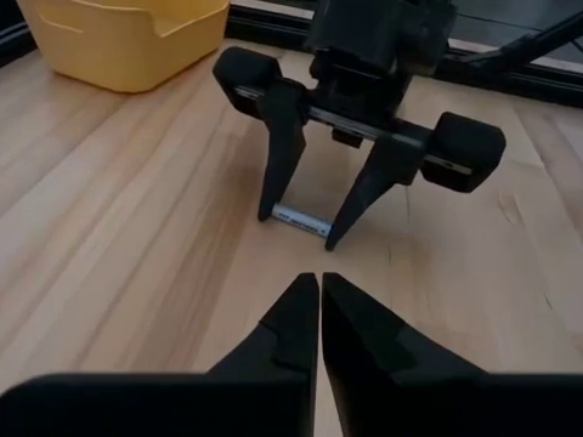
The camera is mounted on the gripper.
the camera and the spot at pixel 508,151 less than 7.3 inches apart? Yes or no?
no

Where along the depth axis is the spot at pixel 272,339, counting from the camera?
7 centimetres

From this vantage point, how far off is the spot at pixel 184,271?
22 centimetres

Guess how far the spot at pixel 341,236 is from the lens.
25 centimetres

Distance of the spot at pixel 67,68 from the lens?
35 centimetres

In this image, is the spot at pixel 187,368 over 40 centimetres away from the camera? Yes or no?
no

